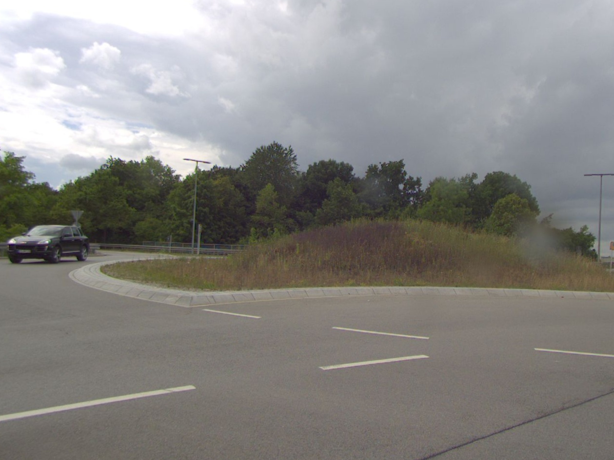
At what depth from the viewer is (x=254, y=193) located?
65213mm

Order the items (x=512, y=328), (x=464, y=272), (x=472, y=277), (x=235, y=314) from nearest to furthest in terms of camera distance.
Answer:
(x=512, y=328)
(x=235, y=314)
(x=464, y=272)
(x=472, y=277)

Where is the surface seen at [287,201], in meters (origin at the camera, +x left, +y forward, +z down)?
(2.79, 70.20, -4.03)

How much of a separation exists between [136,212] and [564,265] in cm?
5900

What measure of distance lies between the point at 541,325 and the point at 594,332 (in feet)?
2.88

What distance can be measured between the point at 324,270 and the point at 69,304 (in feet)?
33.9

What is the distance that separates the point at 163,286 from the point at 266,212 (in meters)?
51.5

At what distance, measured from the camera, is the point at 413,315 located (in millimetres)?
9230

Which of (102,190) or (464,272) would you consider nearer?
(464,272)

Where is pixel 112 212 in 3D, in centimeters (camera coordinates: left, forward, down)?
(2464, 6159, -210)

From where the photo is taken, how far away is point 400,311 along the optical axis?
9.65 m

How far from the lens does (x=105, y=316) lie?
8.06 metres

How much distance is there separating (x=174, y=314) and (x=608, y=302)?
10796 mm

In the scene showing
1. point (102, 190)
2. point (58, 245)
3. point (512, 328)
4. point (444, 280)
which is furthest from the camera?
point (102, 190)

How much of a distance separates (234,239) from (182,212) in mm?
7152

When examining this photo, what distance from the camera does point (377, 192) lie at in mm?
78699

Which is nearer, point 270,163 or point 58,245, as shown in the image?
point 58,245

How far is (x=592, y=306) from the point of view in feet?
36.6

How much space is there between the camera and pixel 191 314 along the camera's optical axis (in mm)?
8638

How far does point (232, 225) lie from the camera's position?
6214 cm

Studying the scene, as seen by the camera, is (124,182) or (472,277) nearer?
(472,277)

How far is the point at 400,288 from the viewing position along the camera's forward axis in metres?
13.3

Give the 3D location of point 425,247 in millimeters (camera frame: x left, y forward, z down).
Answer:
(-5198, 20830, 717)
